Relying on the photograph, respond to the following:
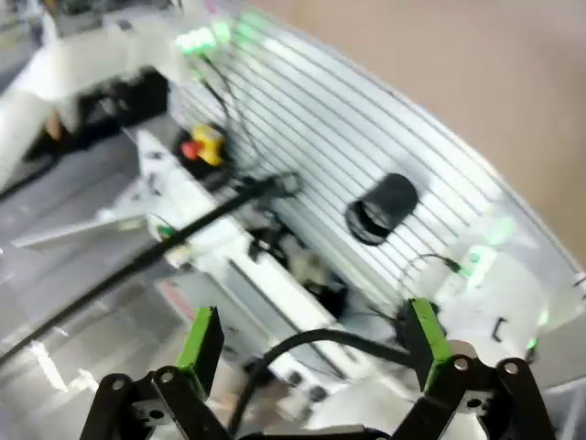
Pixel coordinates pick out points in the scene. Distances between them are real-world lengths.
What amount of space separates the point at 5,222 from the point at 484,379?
3759mm

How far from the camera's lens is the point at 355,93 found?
49.0 centimetres

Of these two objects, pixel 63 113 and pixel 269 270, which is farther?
pixel 63 113

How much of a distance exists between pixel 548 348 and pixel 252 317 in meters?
0.765

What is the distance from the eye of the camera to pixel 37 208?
8.631 feet

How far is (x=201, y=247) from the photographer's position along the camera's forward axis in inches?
38.52

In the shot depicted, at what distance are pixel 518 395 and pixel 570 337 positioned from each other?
0.503m

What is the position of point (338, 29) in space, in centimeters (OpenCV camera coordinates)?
(4.8, -20.5, 30.2)

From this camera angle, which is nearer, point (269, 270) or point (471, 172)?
point (471, 172)

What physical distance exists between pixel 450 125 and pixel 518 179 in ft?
0.268

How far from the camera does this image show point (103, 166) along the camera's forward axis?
3.014 meters

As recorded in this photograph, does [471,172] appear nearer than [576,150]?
No

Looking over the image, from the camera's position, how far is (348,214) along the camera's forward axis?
501mm

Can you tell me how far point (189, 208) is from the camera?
2.930 feet

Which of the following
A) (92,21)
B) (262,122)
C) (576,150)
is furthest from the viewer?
(92,21)

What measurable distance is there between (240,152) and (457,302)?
0.585m

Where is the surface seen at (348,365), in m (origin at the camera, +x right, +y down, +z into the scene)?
(0.129, 0.318, 0.717)

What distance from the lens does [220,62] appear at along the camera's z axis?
2.155 feet

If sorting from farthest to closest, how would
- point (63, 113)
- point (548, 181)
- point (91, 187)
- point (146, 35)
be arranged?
point (91, 187), point (63, 113), point (146, 35), point (548, 181)

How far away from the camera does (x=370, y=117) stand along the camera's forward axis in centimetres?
49.5

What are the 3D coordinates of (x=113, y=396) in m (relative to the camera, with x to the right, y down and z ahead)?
(-0.058, 0.055, 0.087)

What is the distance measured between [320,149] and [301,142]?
0.150ft

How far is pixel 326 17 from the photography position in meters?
0.303
